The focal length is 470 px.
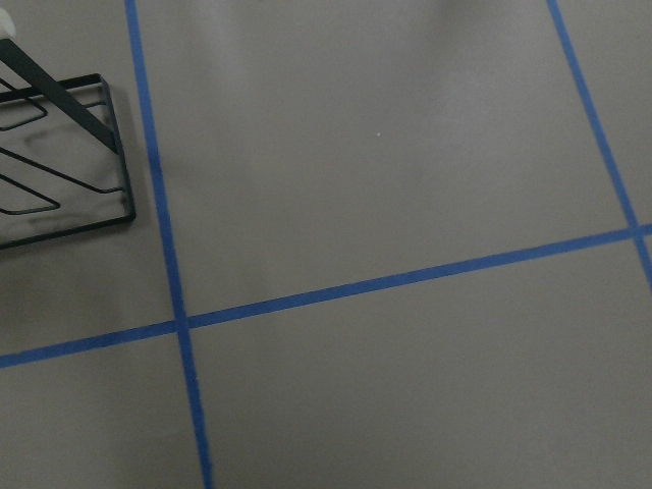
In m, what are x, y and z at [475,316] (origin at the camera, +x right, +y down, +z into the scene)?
(0.128, 0.060, 0.405)

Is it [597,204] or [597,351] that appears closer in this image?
[597,351]

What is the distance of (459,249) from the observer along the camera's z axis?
16.34 inches

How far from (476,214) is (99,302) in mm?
326

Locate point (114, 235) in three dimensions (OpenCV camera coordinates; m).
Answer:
(-0.173, -0.009, 0.386)

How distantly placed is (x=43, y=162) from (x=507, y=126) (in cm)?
41.0

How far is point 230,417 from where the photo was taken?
0.37 meters

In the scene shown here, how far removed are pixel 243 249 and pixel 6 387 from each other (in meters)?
0.21

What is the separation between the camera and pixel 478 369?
0.40m

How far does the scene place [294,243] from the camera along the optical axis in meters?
0.40

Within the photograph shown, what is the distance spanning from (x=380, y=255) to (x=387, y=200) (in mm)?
50

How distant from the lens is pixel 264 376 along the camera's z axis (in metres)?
0.38

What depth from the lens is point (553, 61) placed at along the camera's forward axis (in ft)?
1.51

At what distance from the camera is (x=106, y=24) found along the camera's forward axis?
419mm

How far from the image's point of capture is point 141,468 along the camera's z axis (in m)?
0.36

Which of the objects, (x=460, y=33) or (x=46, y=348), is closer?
(x=46, y=348)

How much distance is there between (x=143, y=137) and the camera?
1.325ft

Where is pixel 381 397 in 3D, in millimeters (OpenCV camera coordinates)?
(45, 123, 386)

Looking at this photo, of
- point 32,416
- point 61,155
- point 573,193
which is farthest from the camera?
point 573,193

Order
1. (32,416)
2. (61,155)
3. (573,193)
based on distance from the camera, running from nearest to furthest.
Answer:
(32,416) → (61,155) → (573,193)

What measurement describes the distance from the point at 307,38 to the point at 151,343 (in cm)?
30.3

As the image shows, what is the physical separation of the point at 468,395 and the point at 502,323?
69 millimetres
